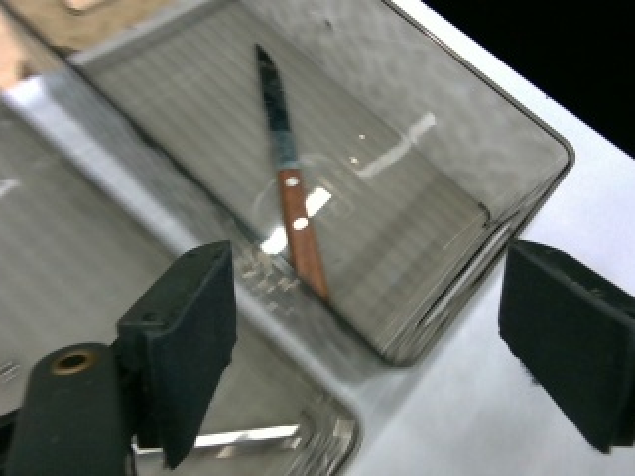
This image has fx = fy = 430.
Okay, point [514, 334] versus point [514, 133]: which one's closer to the camera?
(a) point [514, 334] (b) point [514, 133]
-> (a)
For this image, is the camera closer to point [143, 205] or not, when compared with point [258, 44]?
(a) No (b) Yes
-> (b)
How much is the distance from point [514, 133] to point [143, 205]?
(a) 210mm (b) 565mm (c) 344mm
-> (a)
Does point [72, 119] lie beyond 100mm of the camera?
(a) No (b) Yes
-> (b)
Give me the depth of point [306, 258].
(a) 240mm (b) 429mm (c) 134mm
-> (a)
please estimate depth for point [439, 86]
(a) 164mm (b) 109mm (c) 247mm
-> (c)
How far is point [72, 119] located from point [258, 44]?
(a) 131mm (b) 198mm (c) 299mm (d) 87mm
-> (a)
What distance separates point [439, 86] from point [306, 258]?
(a) 84mm (b) 126mm
-> (b)
